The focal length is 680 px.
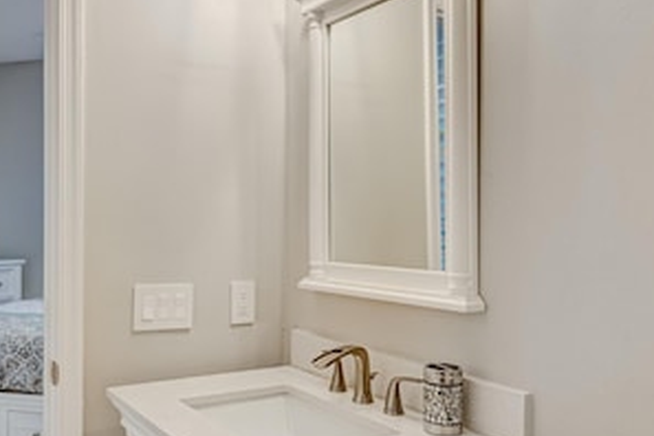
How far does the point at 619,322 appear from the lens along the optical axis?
1200 millimetres

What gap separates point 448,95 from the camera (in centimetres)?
148

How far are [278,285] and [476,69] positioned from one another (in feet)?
3.06

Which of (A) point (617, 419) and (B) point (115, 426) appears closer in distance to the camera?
(A) point (617, 419)

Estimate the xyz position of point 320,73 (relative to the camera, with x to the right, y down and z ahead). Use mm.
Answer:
(-24, -402, 1887)

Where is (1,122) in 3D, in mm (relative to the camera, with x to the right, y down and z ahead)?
(-2835, -831, 5626)

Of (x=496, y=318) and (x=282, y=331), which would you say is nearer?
(x=496, y=318)

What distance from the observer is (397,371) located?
1.64m

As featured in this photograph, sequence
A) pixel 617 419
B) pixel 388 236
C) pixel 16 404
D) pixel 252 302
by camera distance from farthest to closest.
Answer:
1. pixel 16 404
2. pixel 252 302
3. pixel 388 236
4. pixel 617 419

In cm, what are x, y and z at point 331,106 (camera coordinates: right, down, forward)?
(1, -31, 188)

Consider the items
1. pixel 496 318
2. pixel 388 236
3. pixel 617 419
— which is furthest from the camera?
pixel 388 236

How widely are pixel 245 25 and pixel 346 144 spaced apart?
0.50 meters

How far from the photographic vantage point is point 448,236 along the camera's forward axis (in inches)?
58.2

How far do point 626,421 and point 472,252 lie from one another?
16.6 inches

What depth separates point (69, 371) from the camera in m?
1.68

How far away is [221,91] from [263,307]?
2.15 feet

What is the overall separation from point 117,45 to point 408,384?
1144 mm

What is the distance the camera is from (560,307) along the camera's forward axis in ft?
4.24

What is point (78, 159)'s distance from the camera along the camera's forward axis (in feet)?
5.57

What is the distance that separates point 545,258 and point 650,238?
0.68ft

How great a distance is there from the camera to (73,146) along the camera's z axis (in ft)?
5.55

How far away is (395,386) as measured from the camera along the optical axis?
154 cm

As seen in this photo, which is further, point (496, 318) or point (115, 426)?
point (115, 426)
